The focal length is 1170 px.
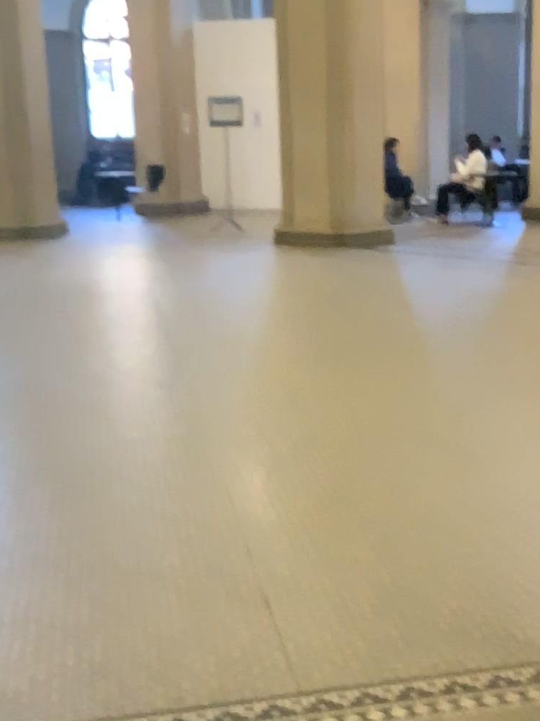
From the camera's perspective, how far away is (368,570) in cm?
394

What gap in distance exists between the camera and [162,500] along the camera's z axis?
15.6ft

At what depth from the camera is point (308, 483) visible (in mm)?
4862

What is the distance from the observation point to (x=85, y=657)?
339cm

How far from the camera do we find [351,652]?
132 inches

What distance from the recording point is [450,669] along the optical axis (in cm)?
322
